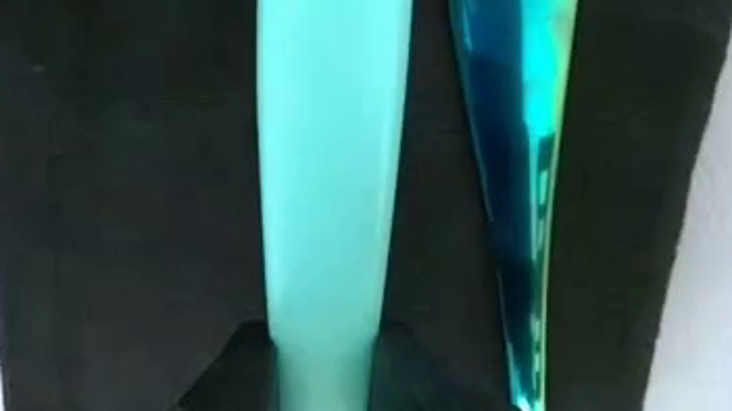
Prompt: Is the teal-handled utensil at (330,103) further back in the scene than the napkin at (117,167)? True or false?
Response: false

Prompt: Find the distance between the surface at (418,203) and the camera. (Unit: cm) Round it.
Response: 13

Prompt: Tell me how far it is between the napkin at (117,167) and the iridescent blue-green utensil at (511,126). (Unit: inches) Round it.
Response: 3

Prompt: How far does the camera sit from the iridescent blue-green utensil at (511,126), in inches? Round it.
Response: 5

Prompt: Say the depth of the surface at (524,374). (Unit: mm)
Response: 130

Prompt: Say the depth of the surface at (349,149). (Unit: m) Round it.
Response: 0.09

